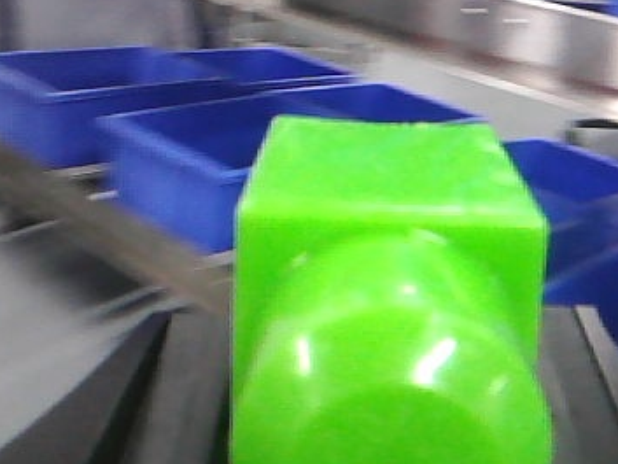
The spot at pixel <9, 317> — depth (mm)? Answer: Its depth is about 1998 millimeters.
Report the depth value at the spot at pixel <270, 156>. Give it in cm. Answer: Its depth is about 11.0 centimeters.
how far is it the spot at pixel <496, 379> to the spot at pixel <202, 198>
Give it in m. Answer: ~1.409 meters
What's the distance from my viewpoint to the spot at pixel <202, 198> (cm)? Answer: That's 147.2 centimeters.
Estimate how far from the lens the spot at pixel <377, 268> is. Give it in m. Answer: I'd estimate 0.085 meters.
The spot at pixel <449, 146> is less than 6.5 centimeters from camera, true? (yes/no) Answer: No
